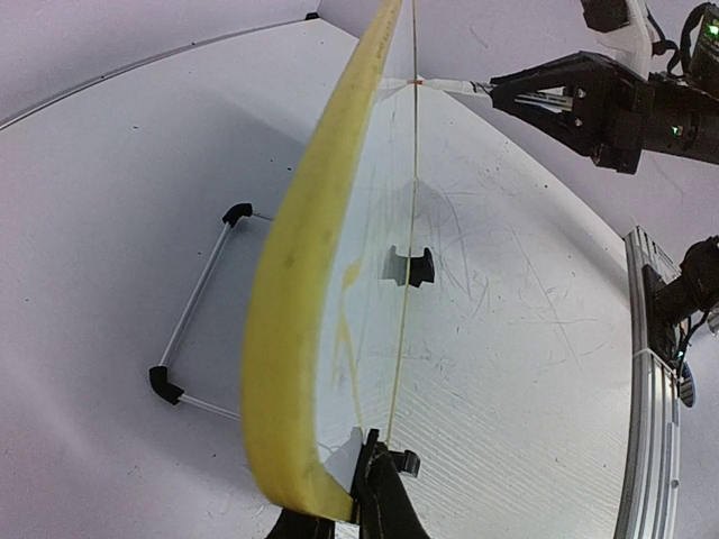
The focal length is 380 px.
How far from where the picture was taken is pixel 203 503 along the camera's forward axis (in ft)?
0.573

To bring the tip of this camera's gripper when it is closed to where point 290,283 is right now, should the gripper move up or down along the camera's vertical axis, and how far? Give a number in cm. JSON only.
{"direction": "up", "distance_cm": 4.9}

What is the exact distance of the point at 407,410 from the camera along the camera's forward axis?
254mm

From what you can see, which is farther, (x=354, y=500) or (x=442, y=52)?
(x=442, y=52)

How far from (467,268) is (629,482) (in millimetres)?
296

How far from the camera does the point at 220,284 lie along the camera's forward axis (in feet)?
0.847

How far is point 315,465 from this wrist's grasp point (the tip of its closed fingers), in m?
0.042

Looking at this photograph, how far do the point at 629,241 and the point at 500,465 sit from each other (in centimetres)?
54.5

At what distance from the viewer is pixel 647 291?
0.476 m

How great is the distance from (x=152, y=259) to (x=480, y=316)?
27.7 cm

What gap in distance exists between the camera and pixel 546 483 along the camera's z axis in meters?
0.254

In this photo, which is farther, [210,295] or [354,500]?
[210,295]

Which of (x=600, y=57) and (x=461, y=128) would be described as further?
(x=461, y=128)

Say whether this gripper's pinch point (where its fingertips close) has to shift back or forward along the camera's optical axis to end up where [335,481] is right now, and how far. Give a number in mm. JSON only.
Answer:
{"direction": "back", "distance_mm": 30}

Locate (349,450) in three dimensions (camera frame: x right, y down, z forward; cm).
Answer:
(0.0, 4.3, 8.1)

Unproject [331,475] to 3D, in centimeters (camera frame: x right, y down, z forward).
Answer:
(-0.3, 3.9, 6.3)

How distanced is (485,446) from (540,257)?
256 millimetres

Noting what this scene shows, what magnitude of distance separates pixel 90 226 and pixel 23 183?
0.087 meters

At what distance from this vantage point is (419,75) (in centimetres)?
64.0

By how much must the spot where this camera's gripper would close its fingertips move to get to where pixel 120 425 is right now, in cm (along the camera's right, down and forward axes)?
(-13.3, 4.2, 8.7)

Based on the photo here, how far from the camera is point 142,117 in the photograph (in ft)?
1.053

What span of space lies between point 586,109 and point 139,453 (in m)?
0.351

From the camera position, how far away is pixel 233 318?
24.8 centimetres

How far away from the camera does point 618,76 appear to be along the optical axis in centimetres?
18.7

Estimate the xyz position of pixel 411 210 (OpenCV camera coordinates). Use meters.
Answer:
(0.061, -0.051, 0.371)

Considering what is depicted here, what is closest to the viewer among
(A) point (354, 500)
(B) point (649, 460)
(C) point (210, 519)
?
(A) point (354, 500)

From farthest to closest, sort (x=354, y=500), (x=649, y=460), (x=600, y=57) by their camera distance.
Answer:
(x=649, y=460) → (x=600, y=57) → (x=354, y=500)
